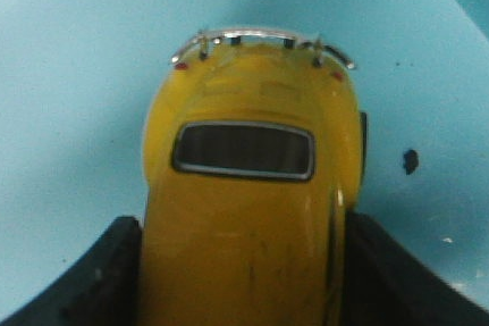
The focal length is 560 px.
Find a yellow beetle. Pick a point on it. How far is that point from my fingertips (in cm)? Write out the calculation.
Where the fingertips would meet: at (239, 285), depth ≈ 11.6 cm
Yellow beetle: at (254, 149), depth ≈ 9.7 cm
Forward = object depth − fingertip depth = 9.7 − 11.6 = -1.9 cm
Right of the fingertips ≈ 0.3 cm
Down from the fingertips ≈ -2.9 cm
Total distance = √(forward² + right² + down²) = √((-1.9)² + 0.3² + (-2.9)²) = 3.5 cm
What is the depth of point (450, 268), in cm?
16.6
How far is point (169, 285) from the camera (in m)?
0.093
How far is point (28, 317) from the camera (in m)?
0.075
